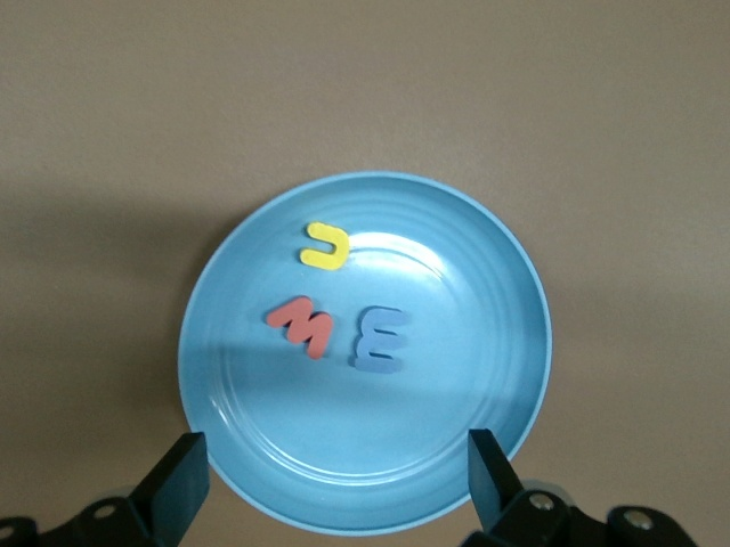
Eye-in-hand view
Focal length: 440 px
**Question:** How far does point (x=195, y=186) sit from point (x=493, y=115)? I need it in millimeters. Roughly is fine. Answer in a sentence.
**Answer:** The 3D distance between point (x=493, y=115) and point (x=195, y=186) comes to 167 millimeters.

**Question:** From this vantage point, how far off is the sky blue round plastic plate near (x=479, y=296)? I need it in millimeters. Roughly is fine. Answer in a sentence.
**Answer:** Seen from the camera, the sky blue round plastic plate near (x=479, y=296) lies at a depth of 252 millimeters.

